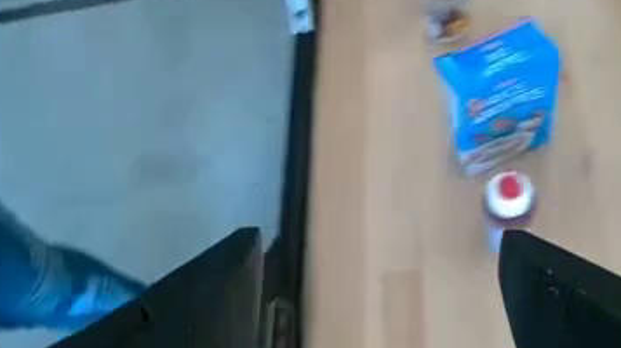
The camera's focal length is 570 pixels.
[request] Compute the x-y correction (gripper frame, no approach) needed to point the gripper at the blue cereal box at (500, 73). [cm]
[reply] 10.0 centimeters to the right, 2.4 centimeters down
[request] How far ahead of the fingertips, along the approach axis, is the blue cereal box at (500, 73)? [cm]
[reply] 27.7 centimeters
